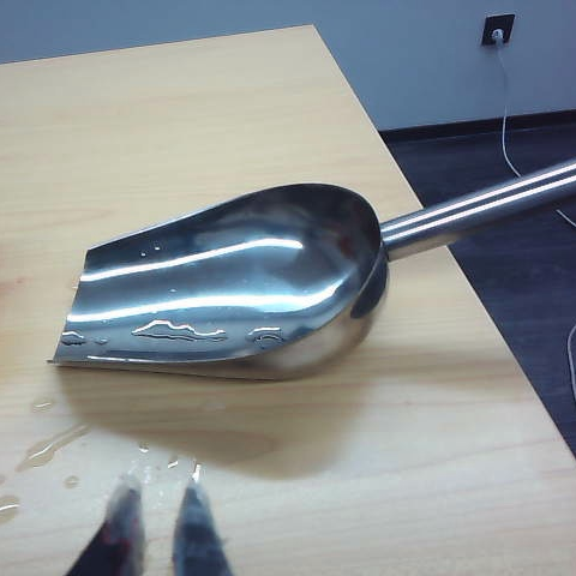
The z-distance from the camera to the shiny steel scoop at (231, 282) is 0.287 m.
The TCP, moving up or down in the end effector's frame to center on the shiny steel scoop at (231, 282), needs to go 0.067 m down.
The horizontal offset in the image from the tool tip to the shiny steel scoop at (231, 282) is 0.014 m to the right.
